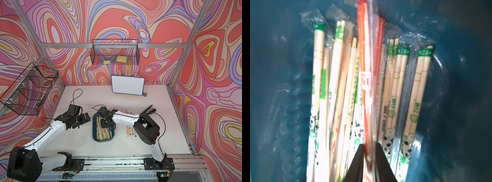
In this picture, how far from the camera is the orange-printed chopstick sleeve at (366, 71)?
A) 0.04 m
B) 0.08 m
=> B
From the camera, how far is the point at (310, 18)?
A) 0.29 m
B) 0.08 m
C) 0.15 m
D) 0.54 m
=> B
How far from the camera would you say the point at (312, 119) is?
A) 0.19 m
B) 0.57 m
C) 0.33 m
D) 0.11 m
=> D
